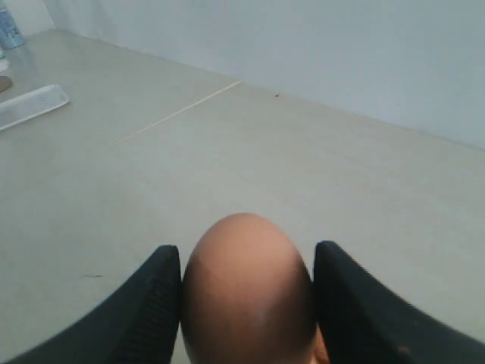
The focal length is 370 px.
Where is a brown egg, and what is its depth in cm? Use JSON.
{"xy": [248, 312], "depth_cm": 9.6}
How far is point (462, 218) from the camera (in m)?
0.373
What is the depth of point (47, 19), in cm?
165.0
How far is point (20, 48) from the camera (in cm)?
153.0
